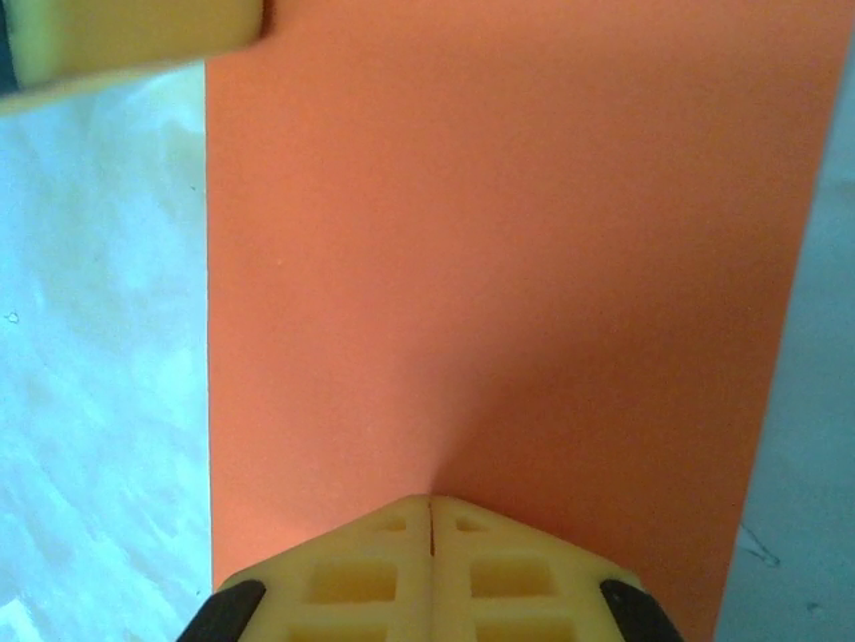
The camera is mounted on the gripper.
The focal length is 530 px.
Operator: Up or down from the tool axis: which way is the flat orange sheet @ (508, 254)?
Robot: Up
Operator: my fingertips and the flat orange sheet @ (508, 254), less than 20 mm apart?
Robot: No
